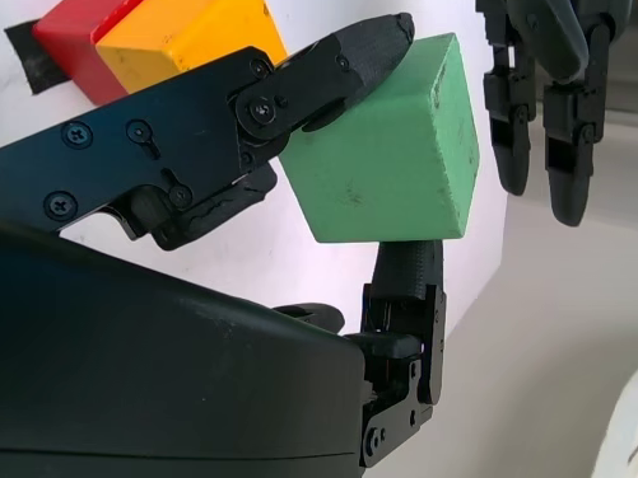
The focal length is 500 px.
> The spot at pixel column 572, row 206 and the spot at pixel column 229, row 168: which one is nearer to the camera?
The spot at pixel column 229, row 168.
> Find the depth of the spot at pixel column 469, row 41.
About 56.1 cm.
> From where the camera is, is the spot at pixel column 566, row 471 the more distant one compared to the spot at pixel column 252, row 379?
Yep.
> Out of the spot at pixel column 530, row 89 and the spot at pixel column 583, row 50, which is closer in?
The spot at pixel column 583, row 50.
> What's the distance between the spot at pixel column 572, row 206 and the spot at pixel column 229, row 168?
About 22.0 cm.
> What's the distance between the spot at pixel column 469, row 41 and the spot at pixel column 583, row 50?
About 42.2 cm.
